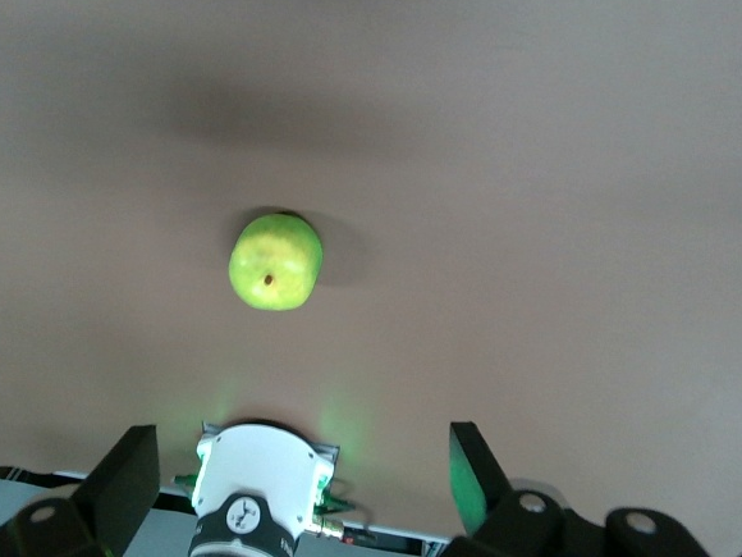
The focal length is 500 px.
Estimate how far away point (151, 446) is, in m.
0.14
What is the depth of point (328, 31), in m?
0.35
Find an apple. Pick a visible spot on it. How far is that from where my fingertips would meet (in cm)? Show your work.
Where the fingertips would meet: pixel (304, 432), depth ≈ 16.4 cm
Apple: pixel (275, 260), depth ≈ 40.1 cm
Ahead = object depth − fingertip depth = 40.1 − 16.4 = 23.7 cm
Right of the fingertips ≈ -3.9 cm
Down from the fingertips ≈ -5.3 cm
Distance = √(ahead² + right² + down²) = √(23.7² + (-3.9)² + (-5.3)²) = 24.6 cm
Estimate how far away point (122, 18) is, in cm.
36.1
